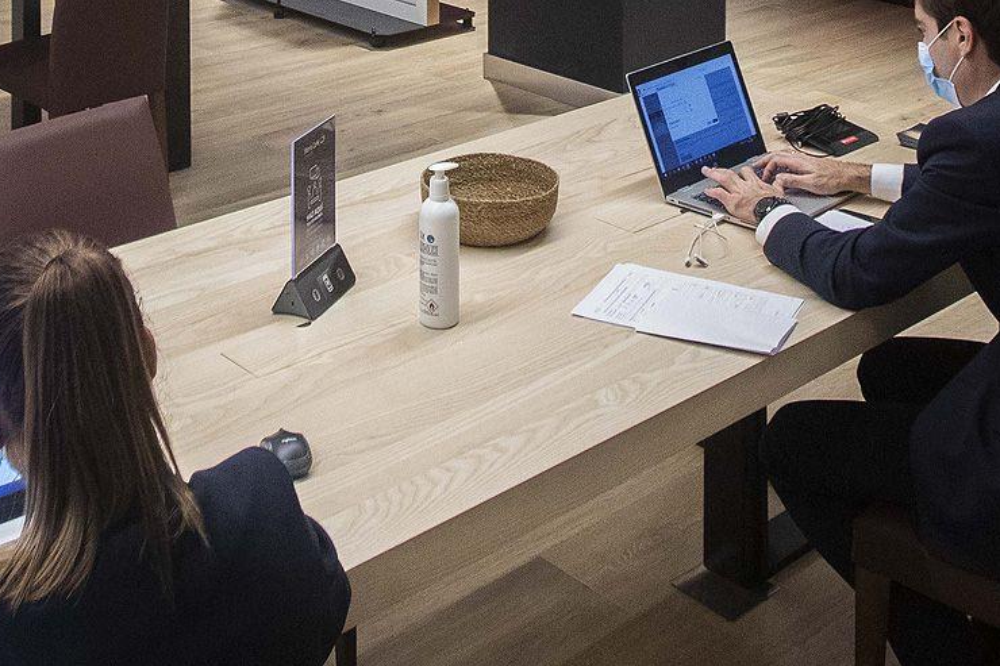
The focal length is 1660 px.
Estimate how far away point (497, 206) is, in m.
2.939
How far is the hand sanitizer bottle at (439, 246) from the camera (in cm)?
251.6
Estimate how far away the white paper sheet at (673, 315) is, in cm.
263.7
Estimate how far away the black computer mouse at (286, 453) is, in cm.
217.0
